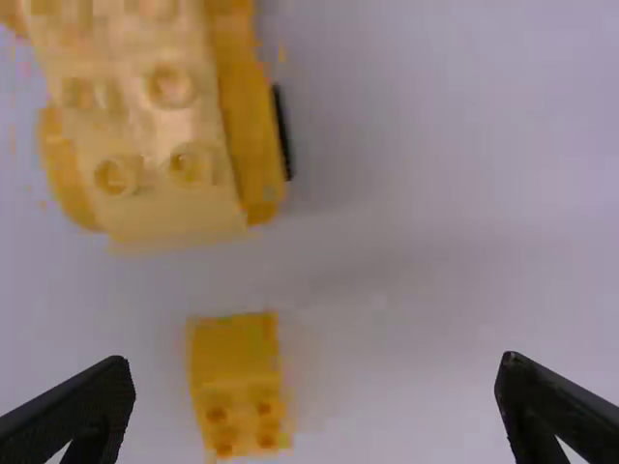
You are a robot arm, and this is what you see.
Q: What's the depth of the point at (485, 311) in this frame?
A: approx. 14.2 centimetres
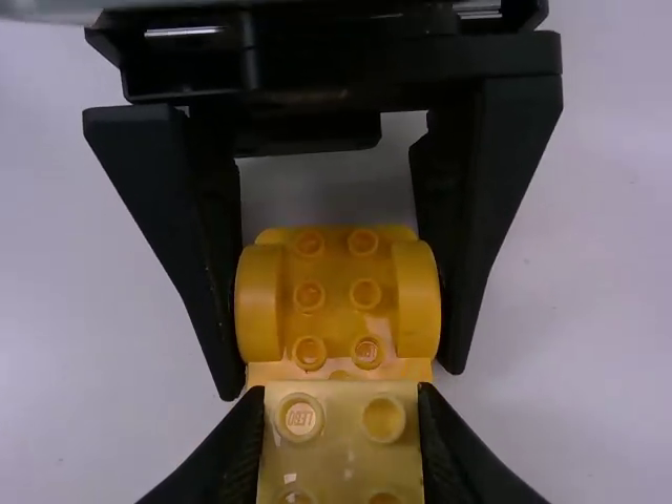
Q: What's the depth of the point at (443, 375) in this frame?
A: approx. 13.1 centimetres
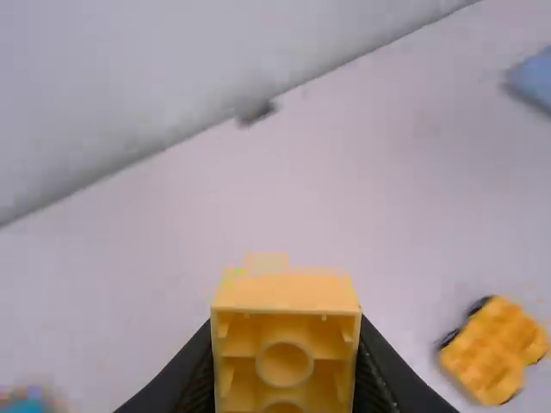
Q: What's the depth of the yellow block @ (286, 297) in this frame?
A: approx. 7.3 centimetres
